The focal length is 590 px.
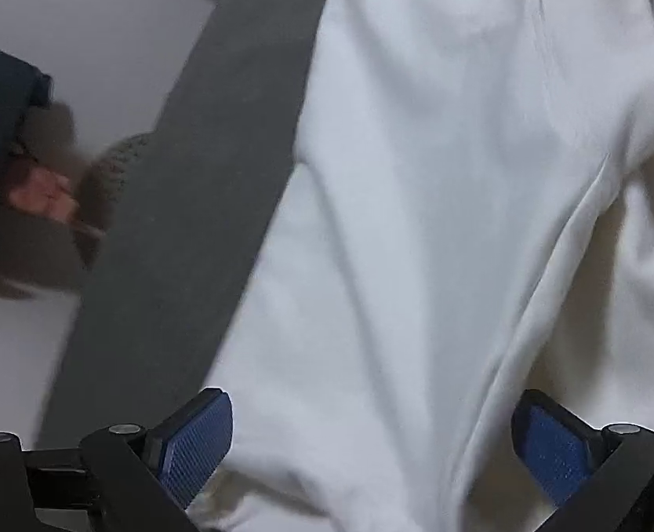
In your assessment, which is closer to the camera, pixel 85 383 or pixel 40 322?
pixel 85 383

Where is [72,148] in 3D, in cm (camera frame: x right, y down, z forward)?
(-77.3, -35.2, 164.6)

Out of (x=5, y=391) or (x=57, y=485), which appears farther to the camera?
(x=5, y=391)

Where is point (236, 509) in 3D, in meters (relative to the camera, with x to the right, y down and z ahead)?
(-0.054, 0.140, 0.318)

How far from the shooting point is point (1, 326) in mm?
1180

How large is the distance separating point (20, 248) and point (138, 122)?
536 mm

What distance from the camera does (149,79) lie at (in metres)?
1.72

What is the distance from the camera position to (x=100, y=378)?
60.2 cm

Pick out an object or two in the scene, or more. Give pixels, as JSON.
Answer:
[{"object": "white shirt", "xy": [446, 185]}]

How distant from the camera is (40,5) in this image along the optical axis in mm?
1488

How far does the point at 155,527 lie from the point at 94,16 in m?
1.83

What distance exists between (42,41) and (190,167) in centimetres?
129.8

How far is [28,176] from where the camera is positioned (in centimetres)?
132.8

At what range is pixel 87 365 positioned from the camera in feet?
2.15

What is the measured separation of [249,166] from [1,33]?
1.46 metres

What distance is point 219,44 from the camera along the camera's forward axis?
68.8cm

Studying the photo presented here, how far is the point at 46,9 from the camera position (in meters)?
1.50

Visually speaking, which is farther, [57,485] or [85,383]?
[85,383]
